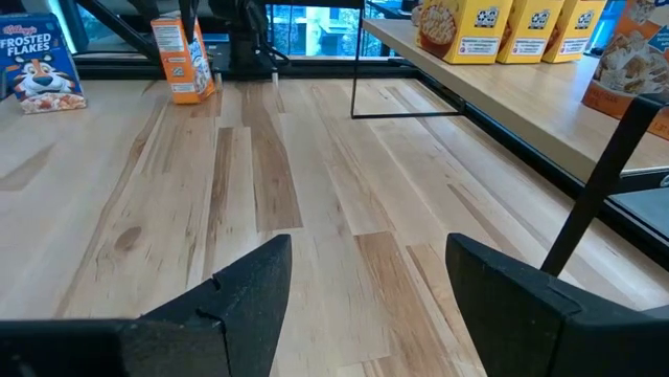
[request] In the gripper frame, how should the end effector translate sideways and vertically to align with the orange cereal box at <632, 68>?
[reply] 15.8 centimeters right, 5.2 centimeters up
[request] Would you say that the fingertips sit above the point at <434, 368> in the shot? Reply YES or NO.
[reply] YES
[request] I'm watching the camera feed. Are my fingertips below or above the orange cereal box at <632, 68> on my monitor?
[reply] below
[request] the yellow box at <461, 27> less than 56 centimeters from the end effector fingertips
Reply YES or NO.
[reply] YES
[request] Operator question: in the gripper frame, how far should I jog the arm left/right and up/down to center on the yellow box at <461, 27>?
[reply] 8.6 centimeters right, 8.1 centimeters up
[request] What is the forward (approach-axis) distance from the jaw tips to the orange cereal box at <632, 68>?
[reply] 11.0 centimeters
